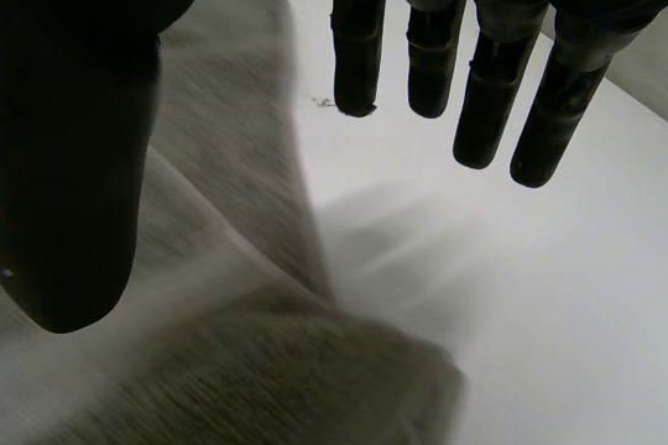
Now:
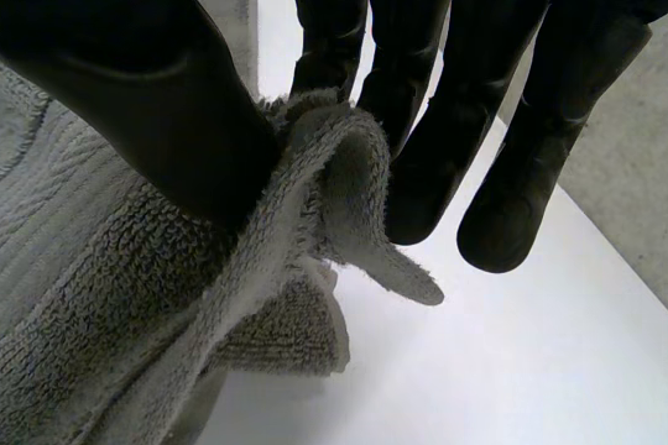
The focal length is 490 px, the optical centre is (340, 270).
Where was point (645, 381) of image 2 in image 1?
out of view
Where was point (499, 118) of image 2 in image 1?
[605, 79]
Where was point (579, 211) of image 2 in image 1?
out of view
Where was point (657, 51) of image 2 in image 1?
out of view
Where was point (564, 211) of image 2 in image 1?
out of view
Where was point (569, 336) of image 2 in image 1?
out of view
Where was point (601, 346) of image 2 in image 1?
out of view
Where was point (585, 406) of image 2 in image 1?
out of view
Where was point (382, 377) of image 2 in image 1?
out of view
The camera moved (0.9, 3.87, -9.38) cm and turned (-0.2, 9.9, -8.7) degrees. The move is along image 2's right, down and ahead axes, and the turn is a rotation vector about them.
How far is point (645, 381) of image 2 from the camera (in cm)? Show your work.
Same point in image 1: out of view, so can't triangulate
Estimated depth ≈ 47.9 cm
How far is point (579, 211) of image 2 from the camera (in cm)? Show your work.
Same point in image 1: out of view, so can't triangulate
Estimated depth ≈ 67.6 cm
